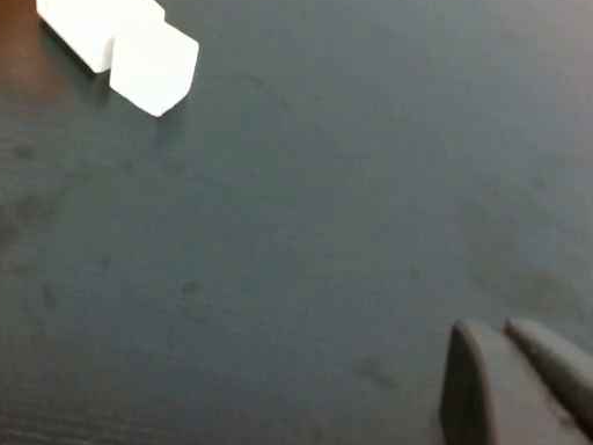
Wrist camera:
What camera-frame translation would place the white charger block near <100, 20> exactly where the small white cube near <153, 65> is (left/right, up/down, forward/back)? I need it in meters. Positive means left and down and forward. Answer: -0.027, 0.024, -0.014
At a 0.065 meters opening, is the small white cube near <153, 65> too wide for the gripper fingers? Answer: No.
